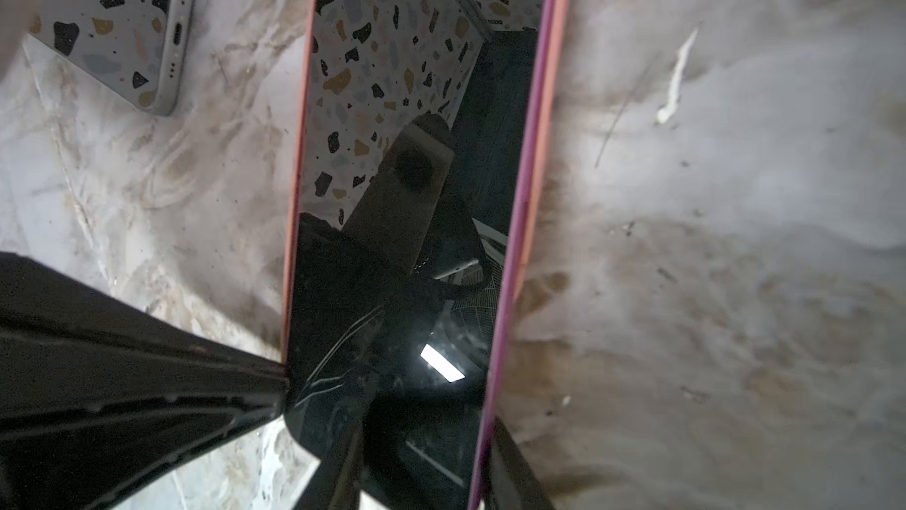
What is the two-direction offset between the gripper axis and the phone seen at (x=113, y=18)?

The alignment correction needed for the phone seen at (x=113, y=18) in the gripper frame is 13.6 centimeters left and 10.4 centimeters up.

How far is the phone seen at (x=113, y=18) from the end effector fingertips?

Measured from the fingertips, the phone seen at (x=113, y=18) is 20.7 centimeters away.

